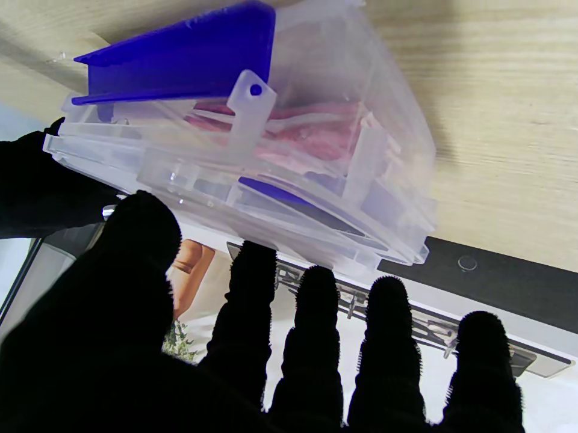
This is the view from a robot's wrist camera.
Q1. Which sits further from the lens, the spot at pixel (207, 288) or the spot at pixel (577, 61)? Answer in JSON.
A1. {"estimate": "spot at pixel (207, 288)"}

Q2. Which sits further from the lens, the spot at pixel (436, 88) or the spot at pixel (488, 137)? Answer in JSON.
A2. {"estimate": "spot at pixel (488, 137)"}

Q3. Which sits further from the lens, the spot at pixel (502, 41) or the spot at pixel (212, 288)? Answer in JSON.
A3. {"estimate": "spot at pixel (212, 288)"}

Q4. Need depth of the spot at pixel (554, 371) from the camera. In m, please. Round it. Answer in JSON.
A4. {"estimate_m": 0.36}

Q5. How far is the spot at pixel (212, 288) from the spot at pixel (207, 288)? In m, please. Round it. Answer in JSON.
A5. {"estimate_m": 0.01}

